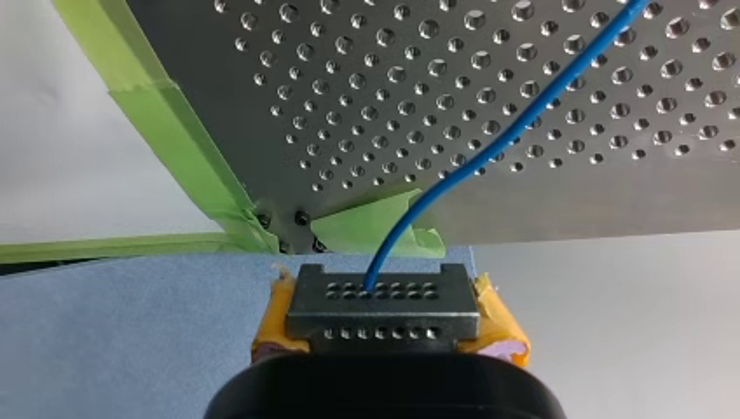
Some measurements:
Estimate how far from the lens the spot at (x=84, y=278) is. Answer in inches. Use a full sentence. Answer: The estimated depth of the spot at (x=84, y=278) from the camera is 18.5 inches.
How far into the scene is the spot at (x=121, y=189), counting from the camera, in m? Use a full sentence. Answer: The range from the camera to the spot at (x=121, y=189) is 0.372 metres.
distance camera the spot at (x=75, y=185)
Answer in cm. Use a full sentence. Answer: The spot at (x=75, y=185) lies at roughly 37.7 centimetres from the camera.
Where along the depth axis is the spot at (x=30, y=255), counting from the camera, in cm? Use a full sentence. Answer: Along the camera's viewing axis, the spot at (x=30, y=255) is 47.2 centimetres out.
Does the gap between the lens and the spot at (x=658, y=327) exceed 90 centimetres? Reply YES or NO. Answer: NO.
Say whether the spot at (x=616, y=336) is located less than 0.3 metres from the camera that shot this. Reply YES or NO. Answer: NO.
